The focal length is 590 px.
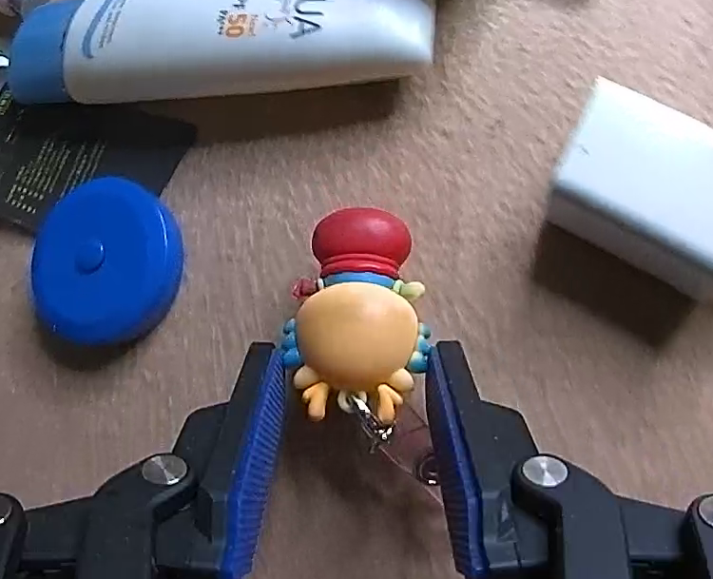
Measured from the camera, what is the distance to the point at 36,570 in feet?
0.225

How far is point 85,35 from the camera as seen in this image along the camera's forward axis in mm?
156

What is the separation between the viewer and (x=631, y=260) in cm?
12.9

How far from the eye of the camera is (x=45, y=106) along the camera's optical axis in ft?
0.609

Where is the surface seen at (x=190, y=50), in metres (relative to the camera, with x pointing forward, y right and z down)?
(0.150, -0.047, -0.066)

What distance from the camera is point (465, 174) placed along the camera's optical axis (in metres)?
0.150

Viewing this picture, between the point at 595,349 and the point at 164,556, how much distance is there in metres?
0.105

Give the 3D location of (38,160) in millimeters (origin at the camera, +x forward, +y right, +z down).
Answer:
(182, -113, -42)

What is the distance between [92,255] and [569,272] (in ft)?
0.420

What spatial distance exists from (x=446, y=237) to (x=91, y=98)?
11.9cm

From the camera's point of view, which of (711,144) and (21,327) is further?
(21,327)

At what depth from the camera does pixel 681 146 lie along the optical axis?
115mm

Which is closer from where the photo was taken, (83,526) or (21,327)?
(83,526)

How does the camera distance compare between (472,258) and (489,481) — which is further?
(472,258)

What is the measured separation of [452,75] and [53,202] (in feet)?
0.443

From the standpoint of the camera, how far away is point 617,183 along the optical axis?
0.117m

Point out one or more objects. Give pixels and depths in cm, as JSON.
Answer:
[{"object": "blue round tape measure", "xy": [108, 262], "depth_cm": 15.4}, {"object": "sunscreen tube", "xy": [237, 34], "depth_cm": 14.6}, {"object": "white charger", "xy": [655, 205], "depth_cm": 11.4}]

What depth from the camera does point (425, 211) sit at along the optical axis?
0.493 feet
